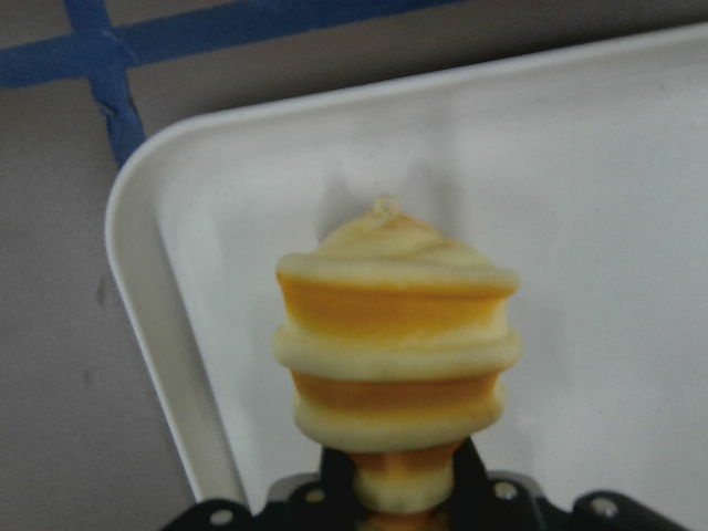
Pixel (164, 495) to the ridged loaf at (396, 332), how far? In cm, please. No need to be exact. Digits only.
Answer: 12
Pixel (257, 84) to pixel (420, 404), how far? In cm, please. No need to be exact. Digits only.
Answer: 9
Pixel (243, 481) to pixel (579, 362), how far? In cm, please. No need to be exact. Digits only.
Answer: 12
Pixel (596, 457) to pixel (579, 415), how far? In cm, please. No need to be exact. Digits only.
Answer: 2
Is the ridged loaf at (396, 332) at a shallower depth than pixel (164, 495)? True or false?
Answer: True.
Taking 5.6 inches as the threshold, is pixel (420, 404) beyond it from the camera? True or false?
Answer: False.
